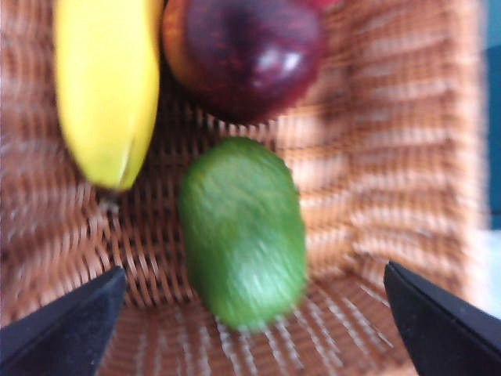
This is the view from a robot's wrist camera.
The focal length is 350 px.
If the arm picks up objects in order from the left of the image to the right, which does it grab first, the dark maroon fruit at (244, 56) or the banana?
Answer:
the banana
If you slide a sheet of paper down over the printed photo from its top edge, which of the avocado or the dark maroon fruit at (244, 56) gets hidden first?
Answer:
the dark maroon fruit
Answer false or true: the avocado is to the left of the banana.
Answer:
false
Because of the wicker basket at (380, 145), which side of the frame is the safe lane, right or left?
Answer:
left
